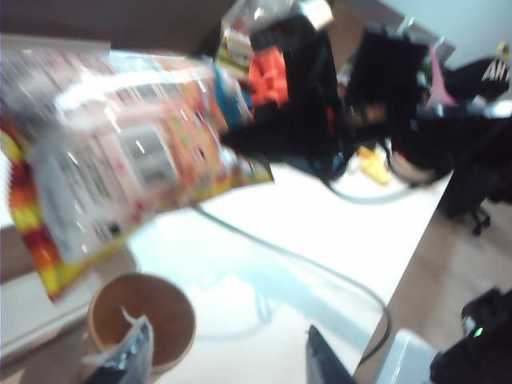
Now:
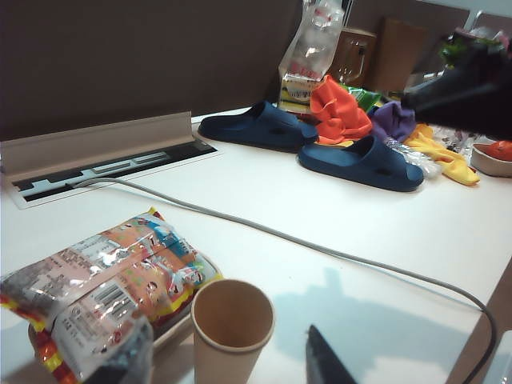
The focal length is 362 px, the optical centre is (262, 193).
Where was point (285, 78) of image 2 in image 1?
[226, 35]
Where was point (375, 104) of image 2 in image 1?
hidden
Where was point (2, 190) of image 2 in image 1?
out of view
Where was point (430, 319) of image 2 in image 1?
[340, 318]
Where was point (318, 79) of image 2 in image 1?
hidden
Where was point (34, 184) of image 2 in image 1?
out of view
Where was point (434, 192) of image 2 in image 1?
[352, 186]
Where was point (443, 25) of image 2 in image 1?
[381, 21]
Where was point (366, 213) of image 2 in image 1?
[291, 199]
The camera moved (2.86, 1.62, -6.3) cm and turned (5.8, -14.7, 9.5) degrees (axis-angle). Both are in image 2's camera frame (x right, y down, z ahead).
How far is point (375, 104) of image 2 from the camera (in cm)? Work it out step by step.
Same point in image 1: hidden, so can't triangulate
Estimated depth ≈ 99.9 cm
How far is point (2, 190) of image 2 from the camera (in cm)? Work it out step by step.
Same point in image 1: out of view, so can't triangulate
Estimated depth ≈ 55.8 cm
